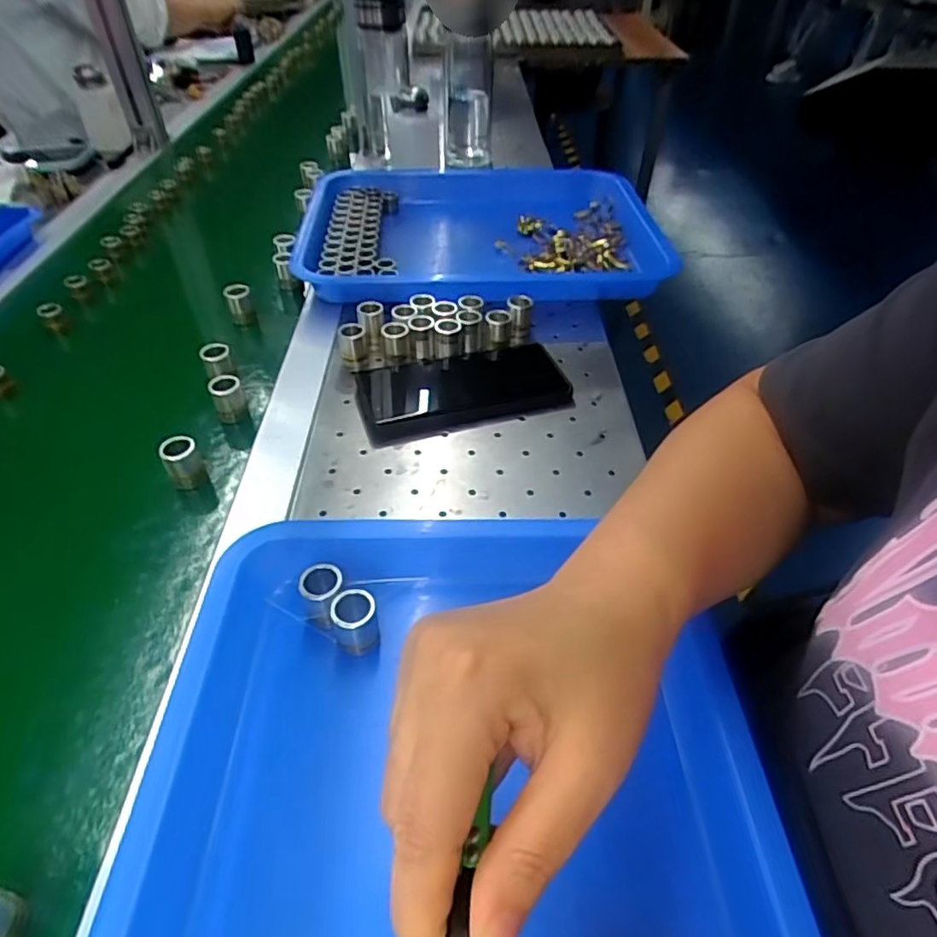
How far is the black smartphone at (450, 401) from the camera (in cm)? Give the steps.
Edge pixels: (359, 413), (568, 379)
Actual size across the line of sight ≈ 17.1 cm
Apparent size = √((568 - 359)² + (413 - 379)²) = 212 px
Focal length ≈ 620 px
Distance from the camera = focal length × actual size / apparent size = 620 × 17.1 / 212 = 50.0 cm
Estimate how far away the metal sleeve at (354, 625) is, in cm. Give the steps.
Edge pixels: (355, 588), (355, 654)
Actual size across the line of sight ≈ 3.5 cm
Apparent size = 654 - 588 = 66 px
Distance from the camera = focal length × actual size / apparent size = 620 × 3.5 / 66 = 32.9 cm
